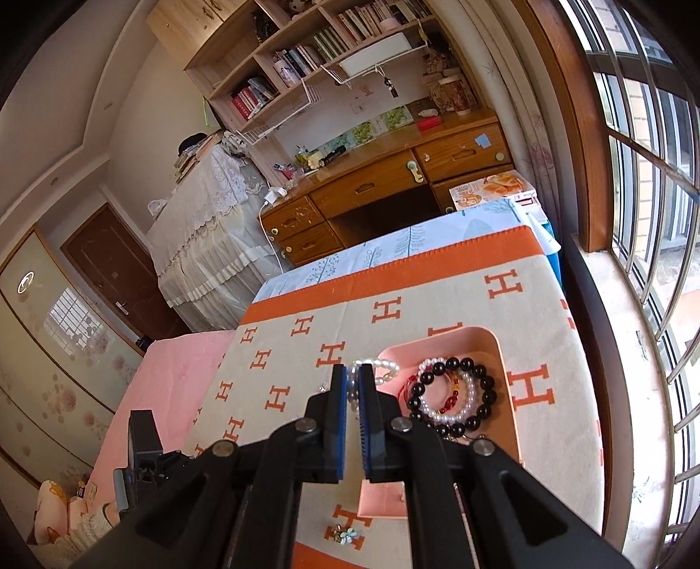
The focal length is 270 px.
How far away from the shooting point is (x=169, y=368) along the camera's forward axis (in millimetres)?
1110

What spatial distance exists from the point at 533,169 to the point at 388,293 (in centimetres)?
79.4

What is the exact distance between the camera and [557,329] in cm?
22.4

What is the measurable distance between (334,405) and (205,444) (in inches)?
18.33

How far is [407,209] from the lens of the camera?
1161 millimetres

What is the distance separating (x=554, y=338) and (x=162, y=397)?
4.517 ft

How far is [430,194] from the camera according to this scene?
41.13 inches

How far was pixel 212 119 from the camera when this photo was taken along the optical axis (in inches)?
41.64

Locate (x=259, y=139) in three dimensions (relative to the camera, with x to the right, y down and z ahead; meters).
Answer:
(-0.478, -0.843, 1.151)

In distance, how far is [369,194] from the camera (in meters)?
1.02

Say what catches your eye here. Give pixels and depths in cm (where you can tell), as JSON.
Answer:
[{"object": "black bead bracelet", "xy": [481, 385]}, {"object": "pearl necklace", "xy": [379, 364]}, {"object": "pink box", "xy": [508, 394], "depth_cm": 18.1}]

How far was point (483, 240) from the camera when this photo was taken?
383mm

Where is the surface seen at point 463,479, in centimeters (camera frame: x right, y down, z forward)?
(3.3, 5.2, 6.1)

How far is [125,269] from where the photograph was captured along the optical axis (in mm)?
2464

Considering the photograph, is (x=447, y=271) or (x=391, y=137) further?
(x=391, y=137)

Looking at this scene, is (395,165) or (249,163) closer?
(395,165)

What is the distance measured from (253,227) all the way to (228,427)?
1.20m

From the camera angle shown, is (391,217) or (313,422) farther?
(391,217)
